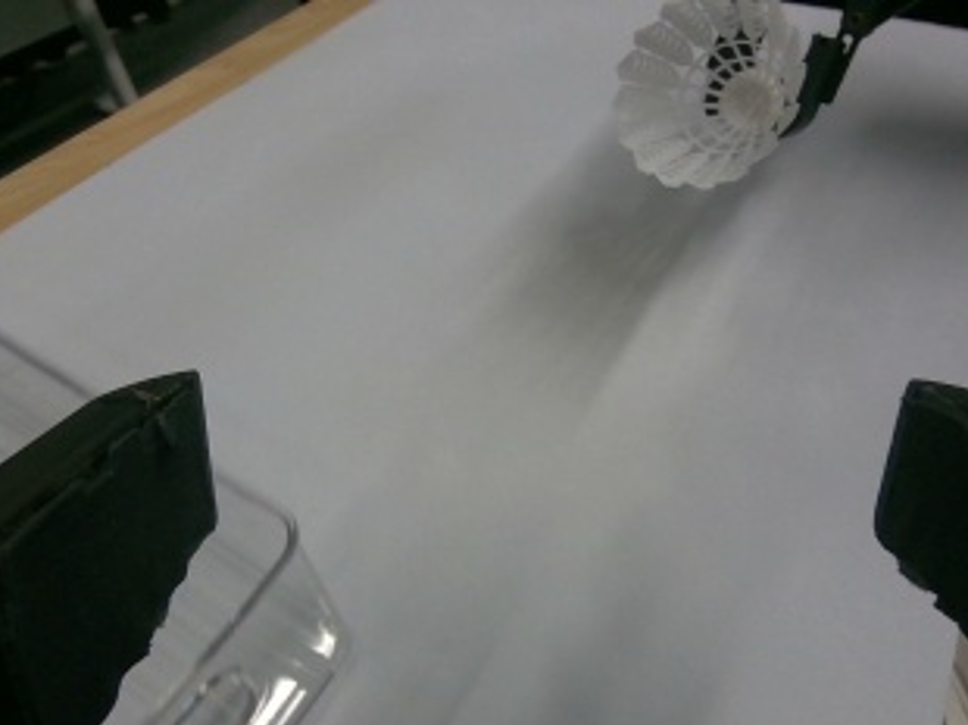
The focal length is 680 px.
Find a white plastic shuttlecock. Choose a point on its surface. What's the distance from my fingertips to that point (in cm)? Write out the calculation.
Where the fingertips would meet: pixel (538, 420), depth ≈ 11.4 cm
White plastic shuttlecock: pixel (713, 64), depth ≈ 25.0 cm
Ahead = object depth - fingertip depth = 25.0 - 11.4 = 13.6 cm
Right of the fingertips ≈ 7.6 cm
Down from the fingertips ≈ -12.3 cm
Straight-line distance = √(ahead² + right² + down²) = √(13.6² + 7.6² + (-12.3)²) = 19.8 cm
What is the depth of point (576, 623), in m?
0.23
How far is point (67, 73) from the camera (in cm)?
177.7
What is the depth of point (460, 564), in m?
0.24
